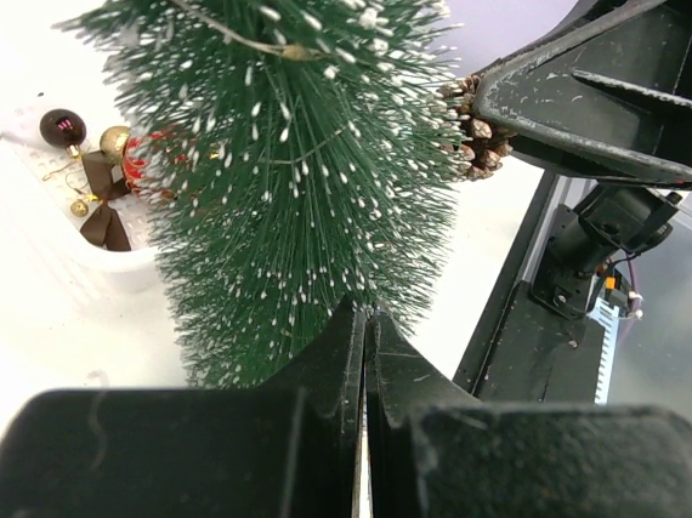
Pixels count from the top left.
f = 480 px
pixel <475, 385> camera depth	45.6 centimeters
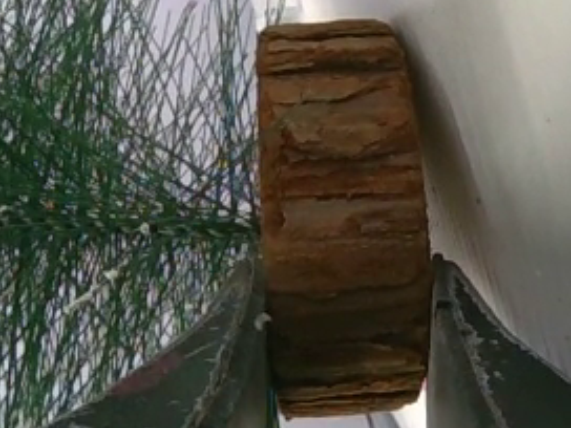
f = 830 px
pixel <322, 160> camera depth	12.6 centimeters
